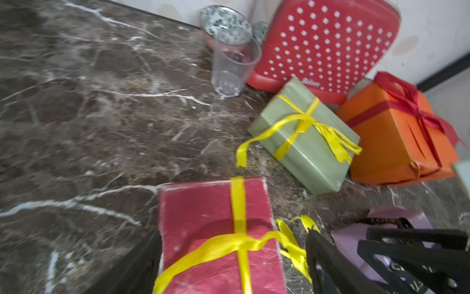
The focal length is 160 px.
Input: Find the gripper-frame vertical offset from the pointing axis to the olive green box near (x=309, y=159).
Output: The TCP, moving up or down in gripper coordinates to center on the olive green box near (x=309, y=159), needs to go 1.9in down.
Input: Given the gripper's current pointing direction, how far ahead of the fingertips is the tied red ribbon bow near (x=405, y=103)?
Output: Moving straight along its axis, the tool tip reaches the level of the tied red ribbon bow near (x=405, y=103) after 9.9in.
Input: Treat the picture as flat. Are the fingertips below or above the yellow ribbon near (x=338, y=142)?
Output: In the picture, the fingertips are below the yellow ribbon near (x=338, y=142).
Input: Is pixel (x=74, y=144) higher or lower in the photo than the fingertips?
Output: Pixel (x=74, y=144) is higher in the photo.
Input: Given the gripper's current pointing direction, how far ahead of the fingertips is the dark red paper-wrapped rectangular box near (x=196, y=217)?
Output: Moving straight along its axis, the tool tip reaches the level of the dark red paper-wrapped rectangular box near (x=196, y=217) after 2.5in.
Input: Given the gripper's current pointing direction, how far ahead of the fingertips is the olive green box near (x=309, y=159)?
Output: Moving straight along its axis, the tool tip reaches the level of the olive green box near (x=309, y=159) after 6.5in.
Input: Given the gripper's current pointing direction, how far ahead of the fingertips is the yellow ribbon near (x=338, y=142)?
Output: Moving straight along its axis, the tool tip reaches the level of the yellow ribbon near (x=338, y=142) after 7.6in.
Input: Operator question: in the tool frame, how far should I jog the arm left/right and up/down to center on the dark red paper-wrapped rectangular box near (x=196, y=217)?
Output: To center the dark red paper-wrapped rectangular box near (x=196, y=217) on the tool axis, the gripper moves 1.5in left and 2.2in down.
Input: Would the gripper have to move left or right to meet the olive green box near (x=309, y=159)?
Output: The olive green box near (x=309, y=159) lies to the gripper's right.
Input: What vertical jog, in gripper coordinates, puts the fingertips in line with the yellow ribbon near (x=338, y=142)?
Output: The up/down move of the end effector in its own frame that lines it up with the yellow ribbon near (x=338, y=142) is 1.3in down.
